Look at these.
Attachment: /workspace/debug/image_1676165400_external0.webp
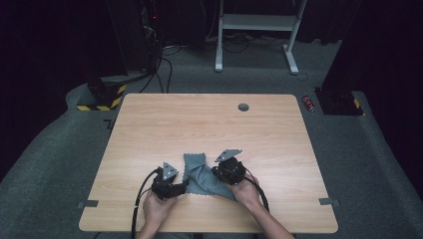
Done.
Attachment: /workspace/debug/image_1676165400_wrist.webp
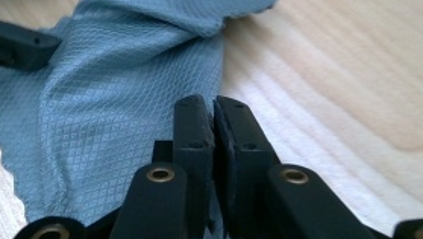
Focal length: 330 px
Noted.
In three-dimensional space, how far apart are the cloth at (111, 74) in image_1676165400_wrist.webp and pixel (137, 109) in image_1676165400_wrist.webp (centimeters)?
Somewhere around 1.8 cm.
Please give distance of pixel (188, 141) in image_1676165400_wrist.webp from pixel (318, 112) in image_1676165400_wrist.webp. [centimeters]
Looks like 9.3 cm.
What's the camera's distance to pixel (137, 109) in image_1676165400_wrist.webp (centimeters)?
Roughly 12.9 cm.
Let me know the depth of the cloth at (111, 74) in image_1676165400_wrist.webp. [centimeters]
Somewhere near 12.9 cm.
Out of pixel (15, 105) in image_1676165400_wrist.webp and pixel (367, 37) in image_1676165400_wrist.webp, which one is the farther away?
Pixel (367, 37) in image_1676165400_wrist.webp, it's more distant.
